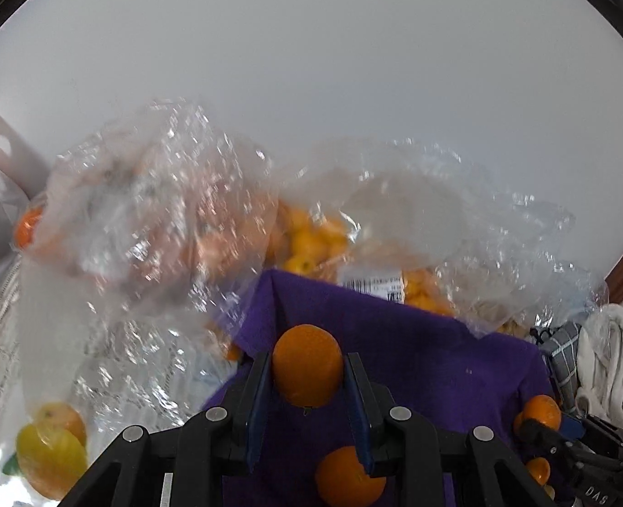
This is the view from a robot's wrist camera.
the surface at (246, 110) distance to camera (centimetres): 23
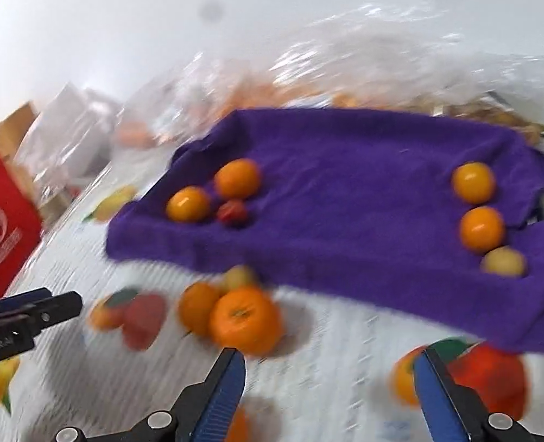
the surface at (152, 149) distance to camera (centimetres): 47
